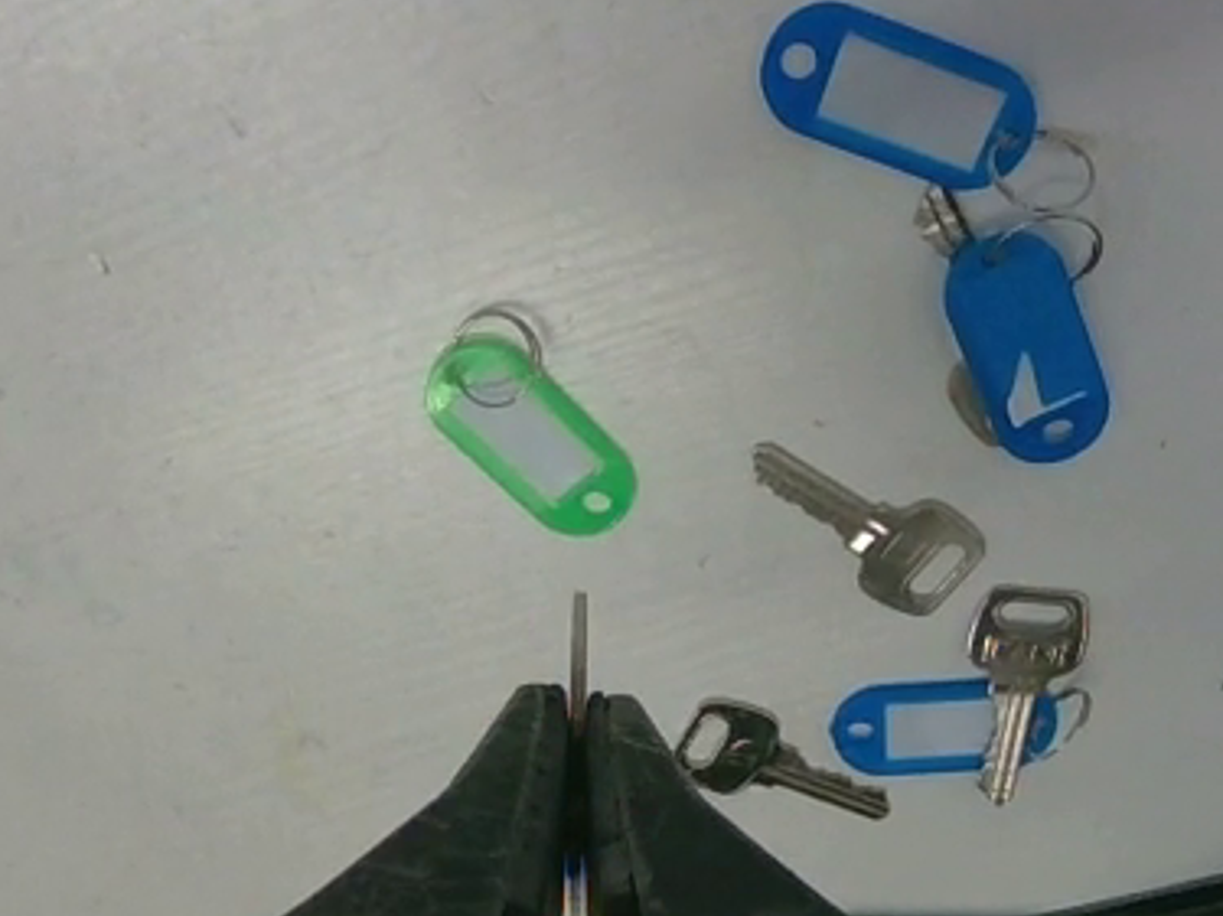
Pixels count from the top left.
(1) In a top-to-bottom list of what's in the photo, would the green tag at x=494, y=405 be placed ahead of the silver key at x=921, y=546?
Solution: Yes
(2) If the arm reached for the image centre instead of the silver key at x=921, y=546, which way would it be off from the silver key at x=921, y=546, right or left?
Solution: Left
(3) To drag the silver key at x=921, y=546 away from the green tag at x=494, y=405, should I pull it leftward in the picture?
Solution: No
